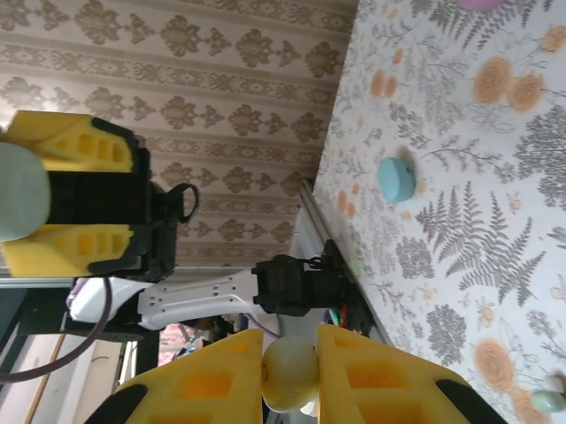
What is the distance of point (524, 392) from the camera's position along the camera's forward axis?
268mm

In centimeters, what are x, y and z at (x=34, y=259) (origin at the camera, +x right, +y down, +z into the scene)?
(-11.2, 2.1, 15.2)

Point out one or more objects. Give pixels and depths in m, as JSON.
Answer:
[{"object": "pale earbud", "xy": [289, 371], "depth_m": 0.083}]

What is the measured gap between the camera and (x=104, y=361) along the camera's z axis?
4.043 m

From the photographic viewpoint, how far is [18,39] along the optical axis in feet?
1.889

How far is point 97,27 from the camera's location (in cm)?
58.9

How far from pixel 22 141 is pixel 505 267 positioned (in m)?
0.341

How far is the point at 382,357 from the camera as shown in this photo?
0.072 metres

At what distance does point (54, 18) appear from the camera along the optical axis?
0.570 m

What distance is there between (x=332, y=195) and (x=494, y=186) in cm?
36.7

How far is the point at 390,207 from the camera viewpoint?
46.4 cm

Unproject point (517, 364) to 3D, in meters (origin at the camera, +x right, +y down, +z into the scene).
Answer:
(0.187, 0.123, 0.274)

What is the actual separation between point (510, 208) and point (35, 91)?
0.757m

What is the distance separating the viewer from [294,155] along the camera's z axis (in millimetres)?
792

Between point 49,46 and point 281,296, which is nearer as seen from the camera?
point 281,296

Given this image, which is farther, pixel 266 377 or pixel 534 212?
pixel 534 212

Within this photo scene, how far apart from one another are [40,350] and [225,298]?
4.166 meters

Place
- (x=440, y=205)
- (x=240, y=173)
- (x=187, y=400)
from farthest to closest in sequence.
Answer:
(x=240, y=173) → (x=440, y=205) → (x=187, y=400)
